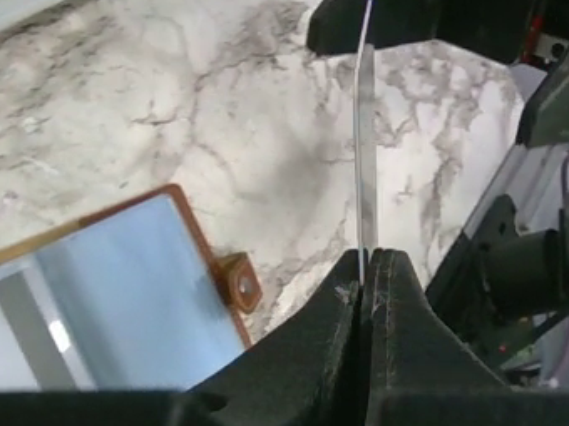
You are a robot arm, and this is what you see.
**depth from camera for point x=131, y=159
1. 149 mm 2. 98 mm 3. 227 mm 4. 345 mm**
4. 345 mm

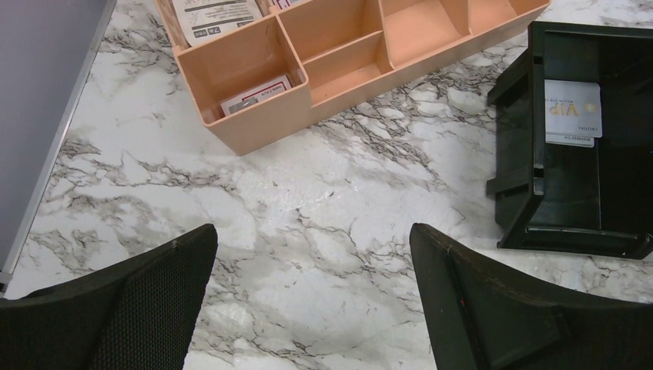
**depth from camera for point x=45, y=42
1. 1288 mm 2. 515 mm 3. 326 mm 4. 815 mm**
3. 326 mm

